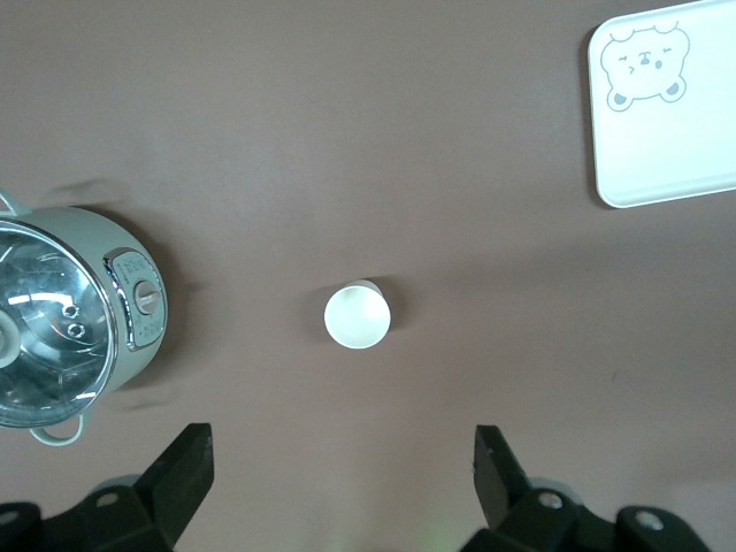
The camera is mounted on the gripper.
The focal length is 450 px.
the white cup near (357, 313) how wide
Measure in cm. approximately 7.8 centimeters
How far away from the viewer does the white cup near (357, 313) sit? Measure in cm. approximately 52.1 centimeters
